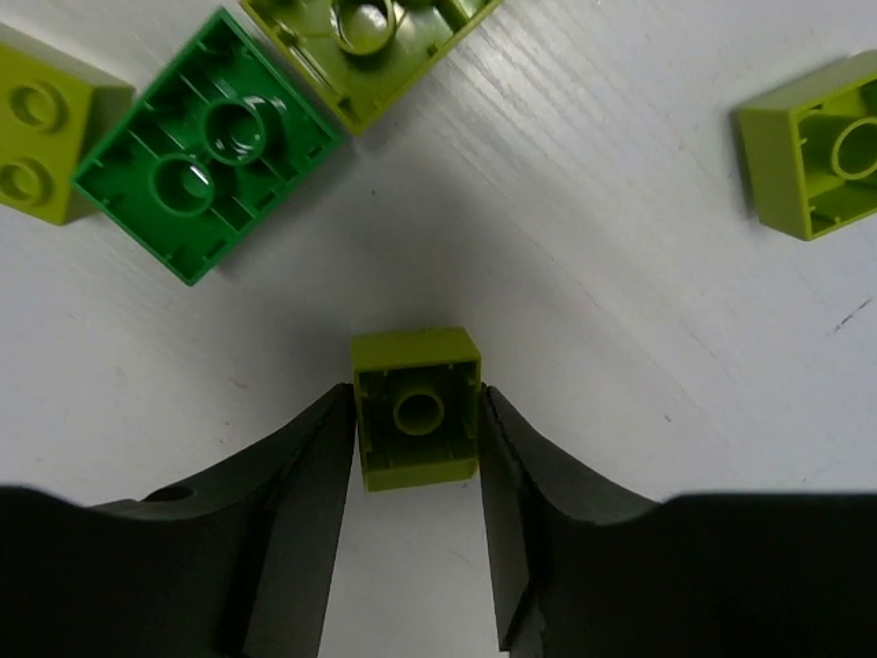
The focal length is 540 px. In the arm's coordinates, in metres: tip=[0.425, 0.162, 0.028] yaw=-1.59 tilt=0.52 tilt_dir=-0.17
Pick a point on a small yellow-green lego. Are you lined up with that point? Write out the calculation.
Small yellow-green lego: at (59, 103)
Going straight down, the gripper lands at: (416, 396)
Error right in the picture ≈ -0.070 m
Error up in the picture ≈ 0.075 m
Picture right, in the arm's axes = (cos(yaw), sin(yaw)) = (cos(-1.59), sin(-1.59)) = (-0.019, -1.000)
Picture up, in the arm's axes = (-sin(yaw), cos(yaw)) = (1.000, -0.019)
Move = error right × picture right + error up × picture up = -0.070 × (-0.019, -1.000) + 0.075 × (1.000, -0.019) = (0.076, 0.069) m
New position = tip + move = (0.425, 0.162) + (0.076, 0.069) = (0.501, 0.231) m
Length of the move = √(0.076² + 0.069²) = 0.103 m
Lined up (within 0.02 m)? 0.103 ≥ 0.02, so no
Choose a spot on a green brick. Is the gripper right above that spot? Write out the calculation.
Green brick: at (221, 137)
Going straight down, the gripper lands at: (416, 396)
Error right in the picture ≈ -0.040 m
Error up in the picture ≈ 0.068 m
Picture right, in the arm's axes = (cos(yaw), sin(yaw)) = (cos(-1.59), sin(-1.59)) = (-0.019, -1.000)
Picture up, in the arm's axes = (-sin(yaw), cos(yaw)) = (1.000, -0.019)
Move = error right × picture right + error up × picture up = -0.040 × (-0.019, -1.000) + 0.068 × (1.000, -0.019) = (0.069, 0.039) m
New position = tip + move = (0.425, 0.162) + (0.069, 0.039) = (0.494, 0.201) m
Length of the move = √(0.069² + 0.039²) = 0.079 m
Lined up (within 0.02 m)? 0.079 ≥ 0.02, so no
